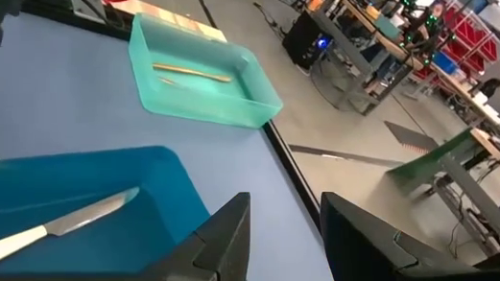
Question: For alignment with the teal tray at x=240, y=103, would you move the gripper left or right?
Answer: left

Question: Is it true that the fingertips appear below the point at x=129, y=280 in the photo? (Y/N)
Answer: N

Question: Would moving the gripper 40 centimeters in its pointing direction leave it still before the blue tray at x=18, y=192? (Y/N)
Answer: N

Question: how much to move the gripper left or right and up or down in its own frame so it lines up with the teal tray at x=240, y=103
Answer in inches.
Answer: left: 2.0, then down: 2.0

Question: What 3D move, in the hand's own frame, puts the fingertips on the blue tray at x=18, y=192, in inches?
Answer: left: 9.1, then down: 2.9, then forward: 6.0

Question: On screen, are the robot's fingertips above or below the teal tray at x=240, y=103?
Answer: below

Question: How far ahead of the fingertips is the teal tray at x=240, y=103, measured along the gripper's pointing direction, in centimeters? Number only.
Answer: 43.8

